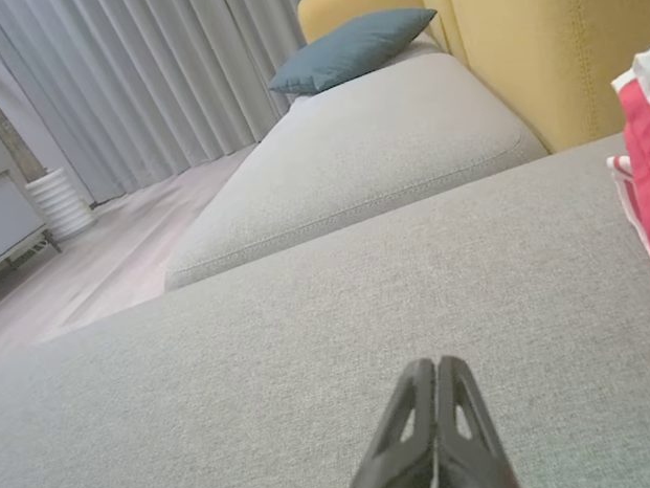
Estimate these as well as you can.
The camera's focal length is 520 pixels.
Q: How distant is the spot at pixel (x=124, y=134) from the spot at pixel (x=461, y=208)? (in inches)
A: 160.9 inches
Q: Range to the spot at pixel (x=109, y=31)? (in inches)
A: 152.6 inches
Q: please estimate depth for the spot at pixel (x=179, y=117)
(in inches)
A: 159.4 inches
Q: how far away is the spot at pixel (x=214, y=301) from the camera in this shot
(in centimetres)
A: 44.0 centimetres
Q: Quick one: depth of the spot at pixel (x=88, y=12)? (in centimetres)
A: 383.4 centimetres
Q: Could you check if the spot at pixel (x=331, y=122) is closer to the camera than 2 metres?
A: Yes
